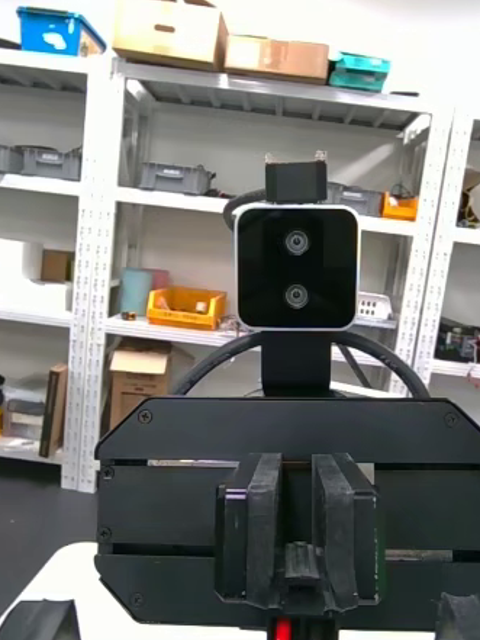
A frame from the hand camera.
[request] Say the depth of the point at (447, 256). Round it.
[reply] 237 cm
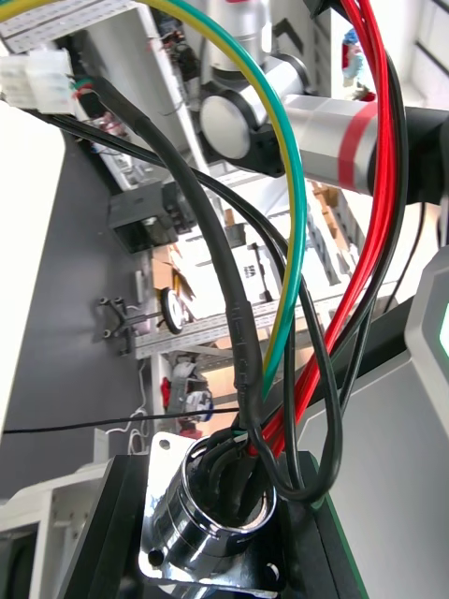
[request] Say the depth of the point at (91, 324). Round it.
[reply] 222 cm
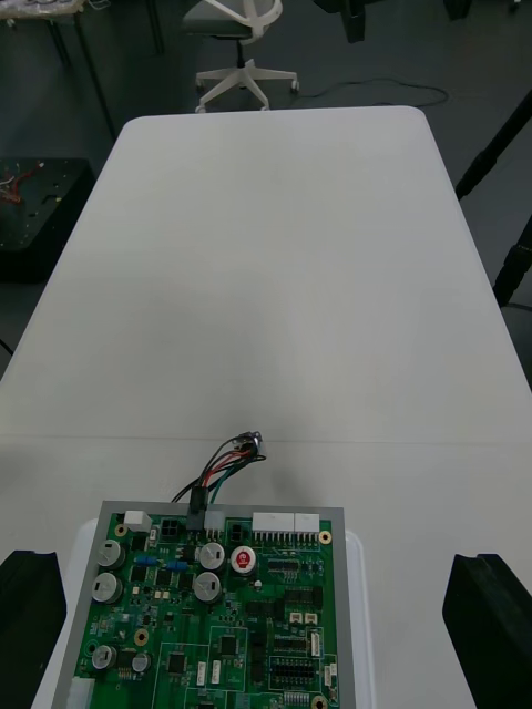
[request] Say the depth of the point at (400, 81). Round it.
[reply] 270 cm
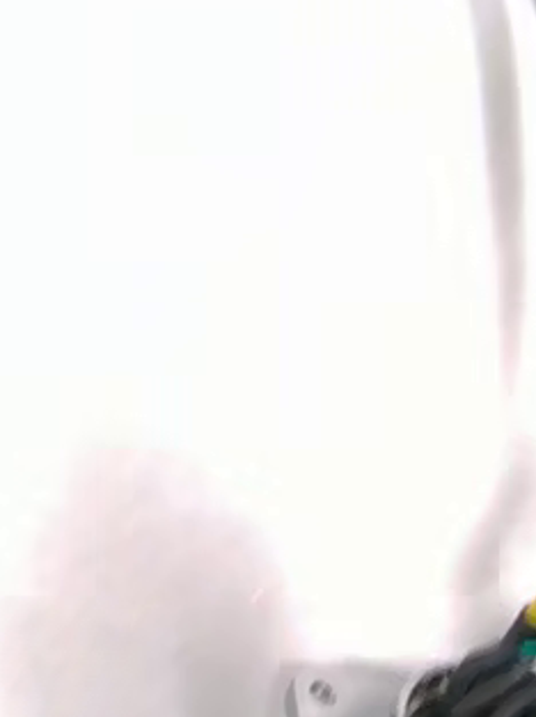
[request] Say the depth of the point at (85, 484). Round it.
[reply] 11 cm
